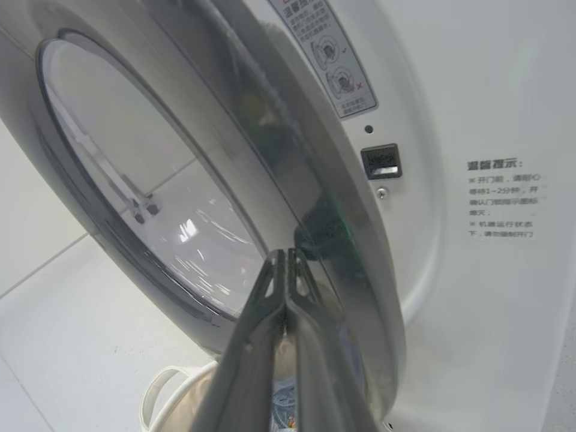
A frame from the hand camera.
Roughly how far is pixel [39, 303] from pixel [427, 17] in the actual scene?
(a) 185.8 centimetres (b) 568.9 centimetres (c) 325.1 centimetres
a

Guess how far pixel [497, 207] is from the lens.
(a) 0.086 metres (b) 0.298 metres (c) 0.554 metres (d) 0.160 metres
d

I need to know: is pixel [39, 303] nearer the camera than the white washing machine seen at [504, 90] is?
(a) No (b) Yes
a

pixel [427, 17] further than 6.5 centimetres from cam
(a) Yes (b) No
a

